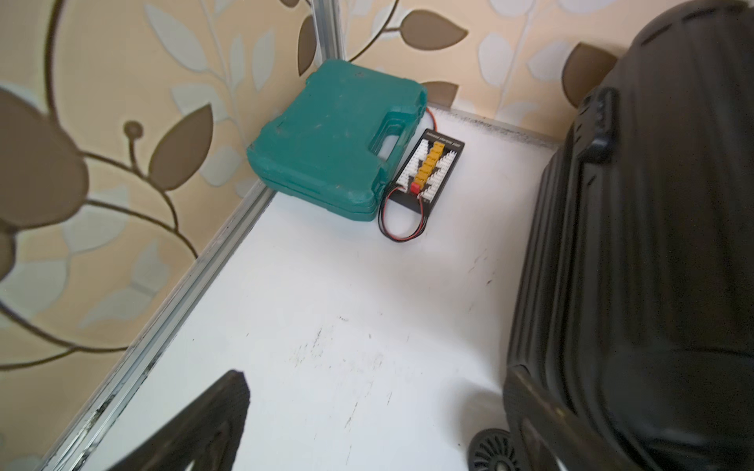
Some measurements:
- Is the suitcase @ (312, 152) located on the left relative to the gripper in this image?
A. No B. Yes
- B
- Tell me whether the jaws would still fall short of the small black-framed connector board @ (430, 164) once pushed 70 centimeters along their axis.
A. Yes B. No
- B
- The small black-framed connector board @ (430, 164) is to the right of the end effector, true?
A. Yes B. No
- A
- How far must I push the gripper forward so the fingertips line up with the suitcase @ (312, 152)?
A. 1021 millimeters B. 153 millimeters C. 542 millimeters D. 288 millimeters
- D
